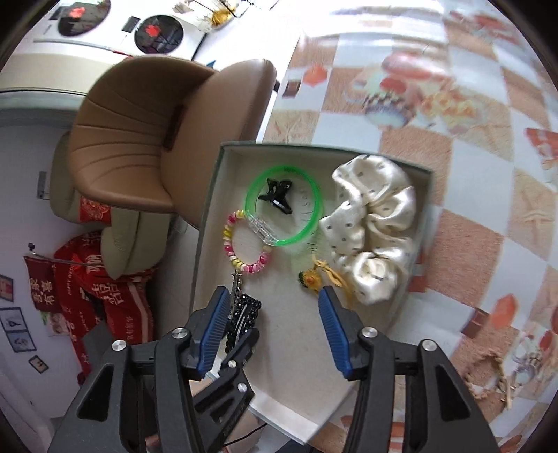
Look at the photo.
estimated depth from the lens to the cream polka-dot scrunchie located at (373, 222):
0.135 m
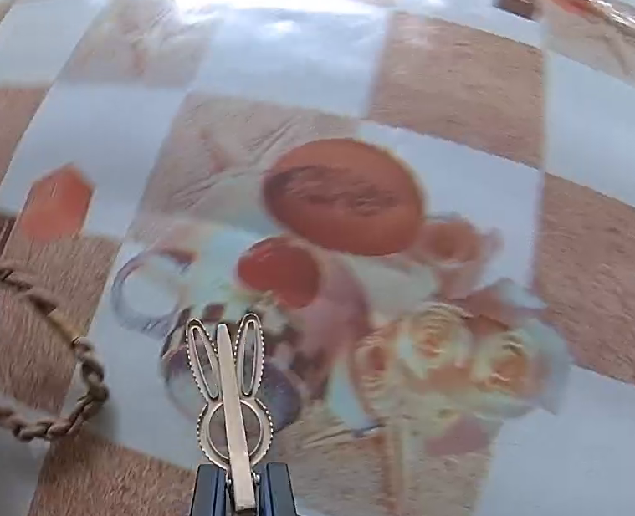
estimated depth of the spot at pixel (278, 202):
0.168 m
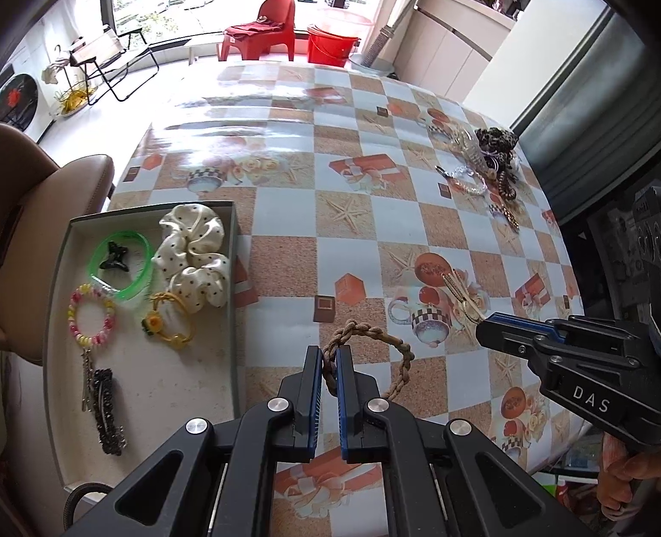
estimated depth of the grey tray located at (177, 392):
0.180 m
